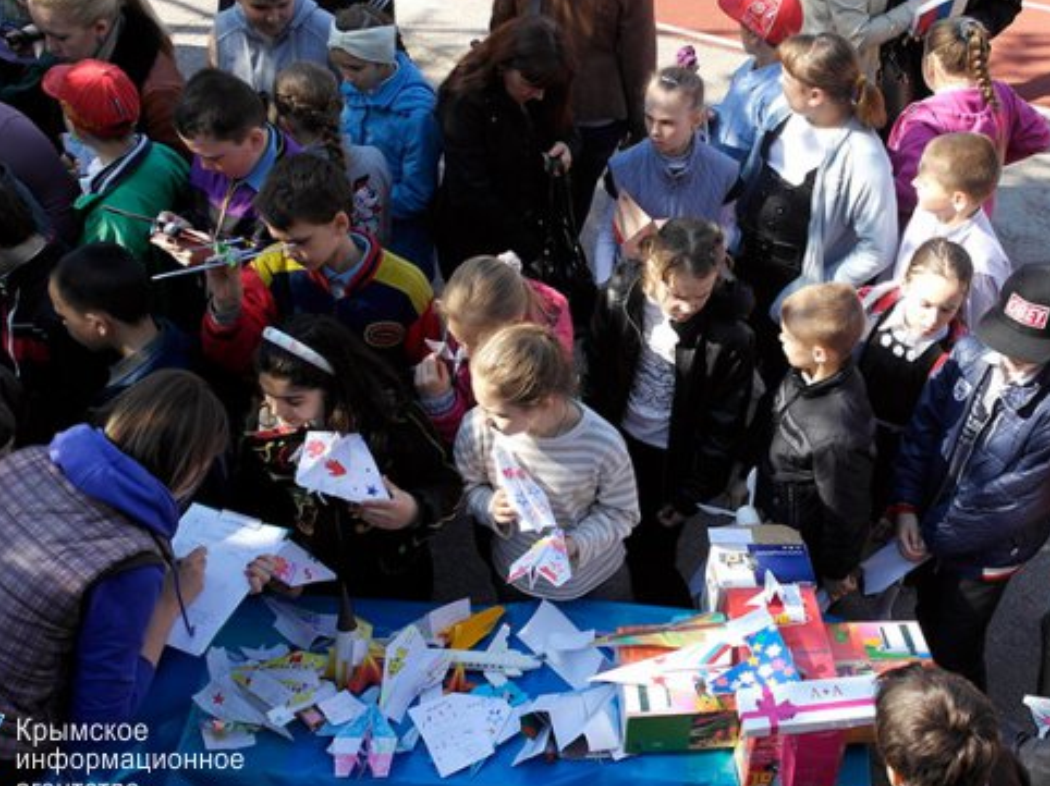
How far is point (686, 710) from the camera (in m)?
3.504
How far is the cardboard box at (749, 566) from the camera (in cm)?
387.9
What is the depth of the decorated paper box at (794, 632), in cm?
368.8
